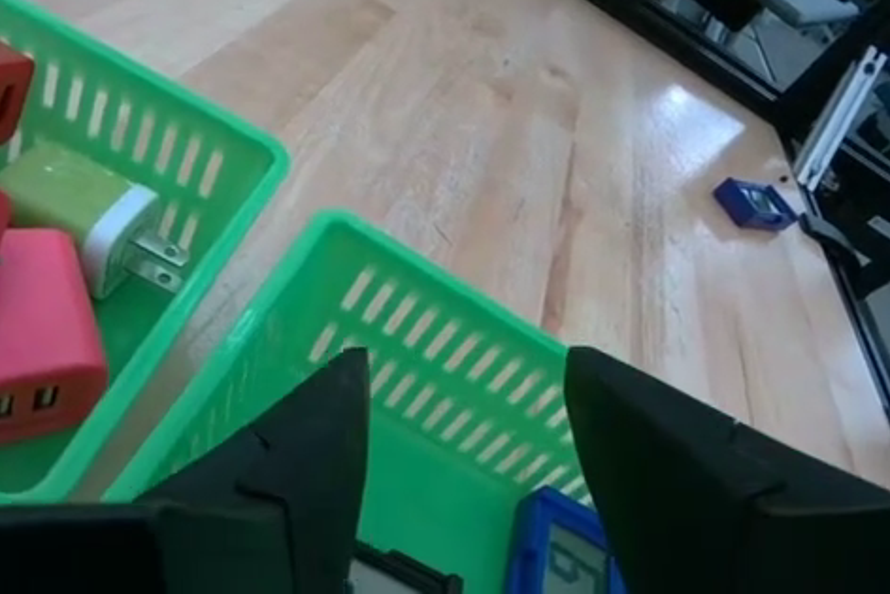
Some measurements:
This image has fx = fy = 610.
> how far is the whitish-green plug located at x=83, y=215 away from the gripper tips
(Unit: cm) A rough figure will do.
11
